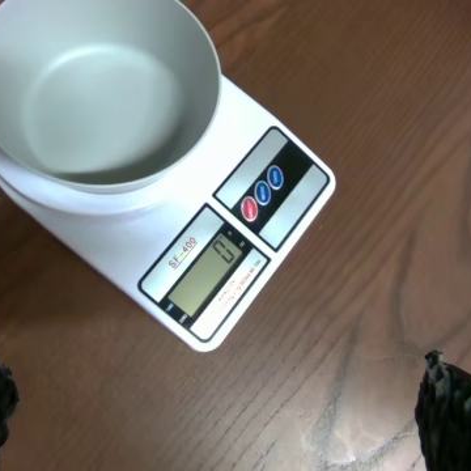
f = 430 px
Must the end effector translate rightward to align with the white rectangular scale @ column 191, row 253?
A: No
B: Yes
Answer: A
In this picture, how far from the camera is the white rectangular scale?
A: 0.526 m
B: 0.261 m
Answer: B
